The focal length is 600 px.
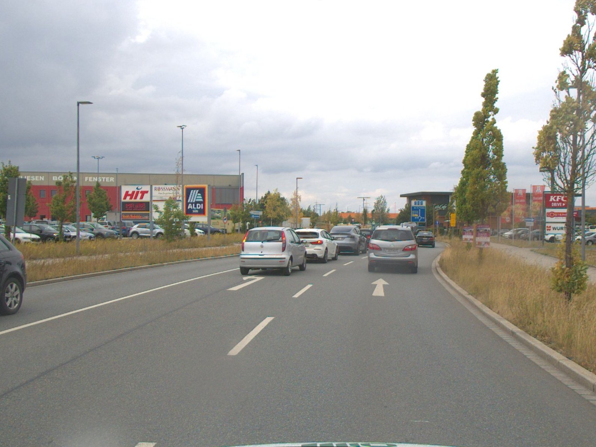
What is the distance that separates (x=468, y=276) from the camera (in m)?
16.8

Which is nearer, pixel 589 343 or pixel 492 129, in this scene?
pixel 589 343

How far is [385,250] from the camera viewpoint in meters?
20.4

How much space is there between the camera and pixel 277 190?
219ft

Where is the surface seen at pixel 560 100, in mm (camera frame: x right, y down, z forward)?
(4721, -2114, 10684)

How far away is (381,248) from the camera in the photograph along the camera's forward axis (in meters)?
20.2

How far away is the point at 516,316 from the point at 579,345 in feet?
8.43

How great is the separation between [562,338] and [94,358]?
580 cm

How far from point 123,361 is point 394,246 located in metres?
14.4

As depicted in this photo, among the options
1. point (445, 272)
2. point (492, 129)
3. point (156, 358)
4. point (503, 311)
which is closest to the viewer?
point (156, 358)

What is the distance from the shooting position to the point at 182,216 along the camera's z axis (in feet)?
133

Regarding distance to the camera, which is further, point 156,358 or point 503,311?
point 503,311

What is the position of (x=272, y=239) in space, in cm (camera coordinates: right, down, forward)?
(-78, 48, 1860)

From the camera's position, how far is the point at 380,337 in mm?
8417

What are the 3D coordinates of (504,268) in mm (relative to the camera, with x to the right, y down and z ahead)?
(6671, 1400, 19235)

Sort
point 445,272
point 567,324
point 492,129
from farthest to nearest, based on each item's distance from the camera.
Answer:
point 492,129
point 445,272
point 567,324

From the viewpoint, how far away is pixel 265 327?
9166mm

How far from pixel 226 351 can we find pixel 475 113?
1809 cm

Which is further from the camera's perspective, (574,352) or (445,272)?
(445,272)

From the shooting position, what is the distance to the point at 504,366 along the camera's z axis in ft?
22.2

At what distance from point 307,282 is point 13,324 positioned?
831 cm

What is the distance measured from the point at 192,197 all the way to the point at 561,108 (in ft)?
131

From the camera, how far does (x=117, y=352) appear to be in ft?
23.9
